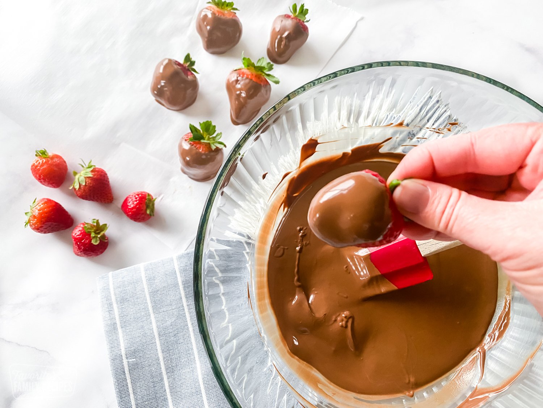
A grasp on the chocolate covered strawberry near (355, 212) requires a jaw opening of about 4 cm.
Measured in 3D, the distance from the chocolate covered strawberry near (355, 212) to the red silicone spatula near (408, 259) is 8 cm.
The image puts the chocolate covered strawberry near (355, 212) at a depth of 29 cm.
